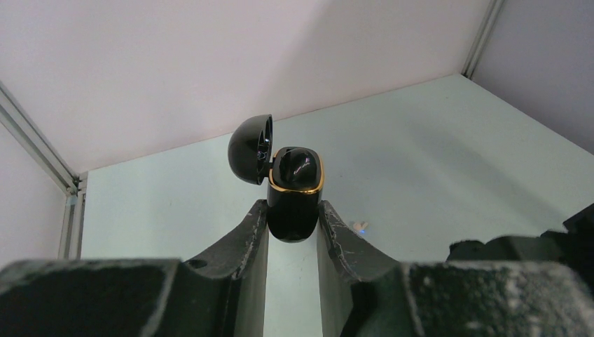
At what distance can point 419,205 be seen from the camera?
0.61m

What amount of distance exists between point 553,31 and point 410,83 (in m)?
0.36

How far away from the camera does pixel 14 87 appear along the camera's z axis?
540 mm

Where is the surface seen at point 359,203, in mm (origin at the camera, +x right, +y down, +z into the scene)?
(124, 70, 619)

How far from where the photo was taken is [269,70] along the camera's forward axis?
72.0cm

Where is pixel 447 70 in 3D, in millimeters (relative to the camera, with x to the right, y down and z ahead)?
(480, -318, 972)

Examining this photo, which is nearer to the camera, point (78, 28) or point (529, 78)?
point (78, 28)

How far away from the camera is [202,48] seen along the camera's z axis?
626 millimetres

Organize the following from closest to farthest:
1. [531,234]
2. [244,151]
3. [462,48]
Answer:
1. [244,151]
2. [531,234]
3. [462,48]

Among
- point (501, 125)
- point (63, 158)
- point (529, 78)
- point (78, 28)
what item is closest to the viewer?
point (78, 28)

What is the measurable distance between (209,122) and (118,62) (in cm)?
22.7

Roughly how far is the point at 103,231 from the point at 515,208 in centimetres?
82.0

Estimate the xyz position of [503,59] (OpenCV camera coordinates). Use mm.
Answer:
(615, -330, 900)

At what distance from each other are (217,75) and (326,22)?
28.1 cm

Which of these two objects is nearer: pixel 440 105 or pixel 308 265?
pixel 308 265

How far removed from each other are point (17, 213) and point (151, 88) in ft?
1.06

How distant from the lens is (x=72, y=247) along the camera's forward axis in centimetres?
58.2

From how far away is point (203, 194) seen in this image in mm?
640

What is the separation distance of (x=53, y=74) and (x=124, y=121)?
146 mm

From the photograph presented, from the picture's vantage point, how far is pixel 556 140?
747 millimetres

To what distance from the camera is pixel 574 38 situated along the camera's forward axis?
28.63 inches

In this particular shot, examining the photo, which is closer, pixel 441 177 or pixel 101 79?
pixel 101 79

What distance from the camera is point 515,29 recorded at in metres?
0.84
